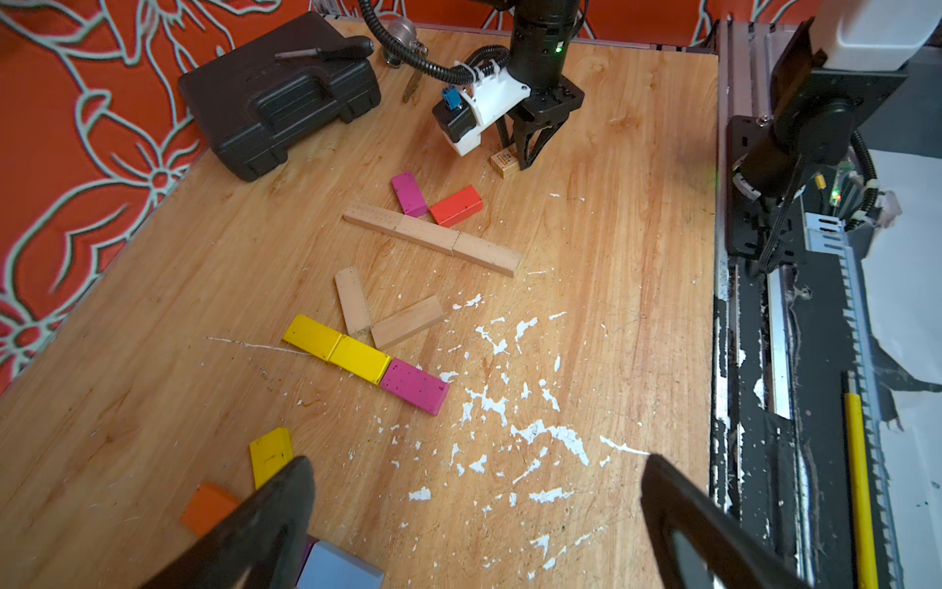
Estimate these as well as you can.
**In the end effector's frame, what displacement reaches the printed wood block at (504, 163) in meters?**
0.036 to the right; 0.025 up; 0.385 forward

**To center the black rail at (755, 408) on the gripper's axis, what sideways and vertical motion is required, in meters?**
0.247 to the right; 0.137 down

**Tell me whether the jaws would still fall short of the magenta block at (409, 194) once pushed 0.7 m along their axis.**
no

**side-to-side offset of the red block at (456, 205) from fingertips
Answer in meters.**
0.024 to the left

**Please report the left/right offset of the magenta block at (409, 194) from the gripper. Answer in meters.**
0.083 to the left

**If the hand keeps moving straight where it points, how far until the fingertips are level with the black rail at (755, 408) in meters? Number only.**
0.152

